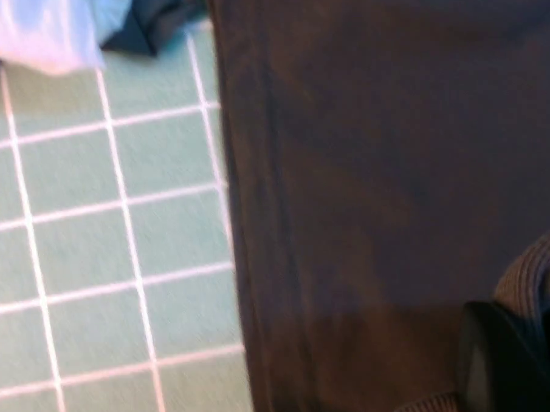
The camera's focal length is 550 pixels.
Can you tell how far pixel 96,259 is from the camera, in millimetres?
The camera is 270 mm from pixel 96,259.
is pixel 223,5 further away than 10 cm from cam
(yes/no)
yes
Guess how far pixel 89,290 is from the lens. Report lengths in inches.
10.6 in, roughly.
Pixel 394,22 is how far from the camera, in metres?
Somewhere near 0.261 m.
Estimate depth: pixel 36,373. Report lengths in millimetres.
The camera is 269 mm from pixel 36,373.
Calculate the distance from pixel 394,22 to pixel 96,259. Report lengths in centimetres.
About 18.3 cm, straight-line.
